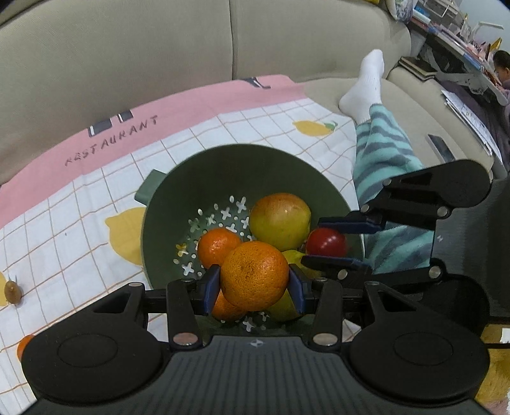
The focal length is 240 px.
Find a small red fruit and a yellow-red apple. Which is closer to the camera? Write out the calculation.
Small red fruit: pixel (327, 241), depth ≈ 17.5 cm
Yellow-red apple: pixel (279, 222), depth ≈ 22.9 cm
Depths: 17.5 < 22.9
Closer to the camera: small red fruit
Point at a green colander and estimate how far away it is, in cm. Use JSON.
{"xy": [223, 166], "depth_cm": 23.8}
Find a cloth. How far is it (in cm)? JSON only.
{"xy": [96, 198], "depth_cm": 25.1}
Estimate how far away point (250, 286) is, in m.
0.127
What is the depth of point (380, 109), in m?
0.345
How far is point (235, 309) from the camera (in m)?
0.195
